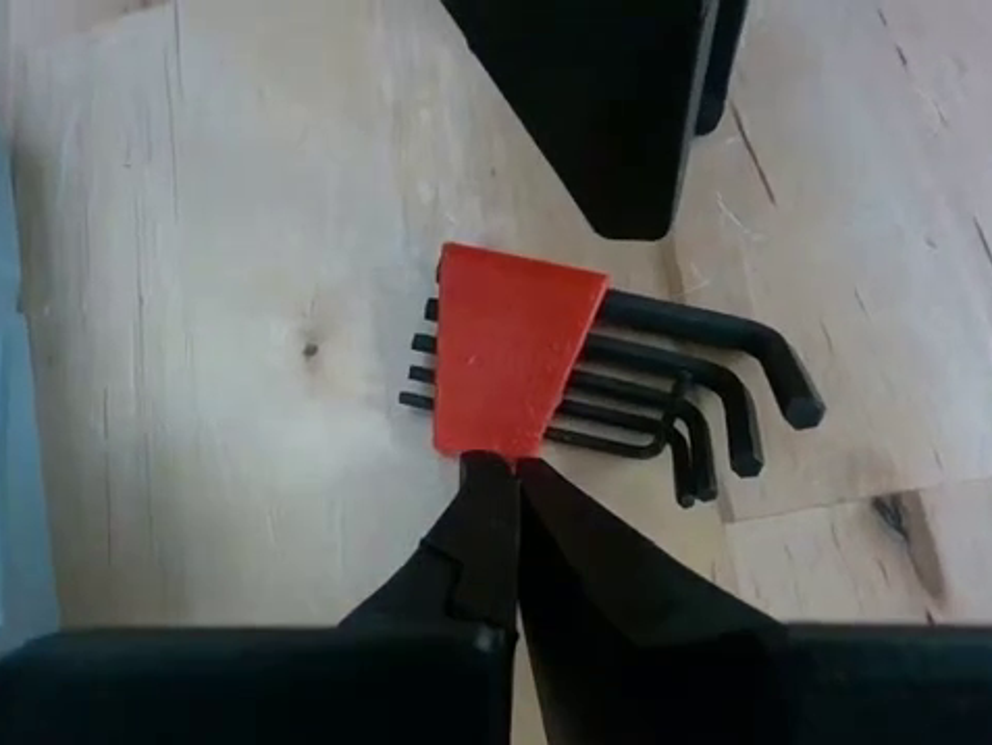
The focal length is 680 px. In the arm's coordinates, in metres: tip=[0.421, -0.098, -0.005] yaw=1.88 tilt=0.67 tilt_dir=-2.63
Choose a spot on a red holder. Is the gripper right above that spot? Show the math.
Red holder: at (514, 348)
Spot straight below the gripper: (522, 493)
Offset right in the image ≈ 0.000 m
Offset up in the image ≈ 0.023 m
Image right, in the arm's axes = (cos(yaw), sin(yaw)) = (cos(1.88), sin(1.88)) = (-0.304, 0.953)
Image up, in the arm's axes = (-sin(yaw), cos(yaw)) = (-0.953, -0.304)
Move = offset right · image right + offset up · image up = 0.000 · (-0.304, 0.953) + 0.023 · (-0.953, -0.304) = (-0.022, -0.007) m
Target = tip + move = (0.421, -0.098) + (-0.022, -0.007) = (0.399, -0.105) m
Length of the move = √((-0.022)² + (-0.007)²) = 0.023 m
Lined up (within 0.02 m)? 0.023 ≥ 0.02, so no
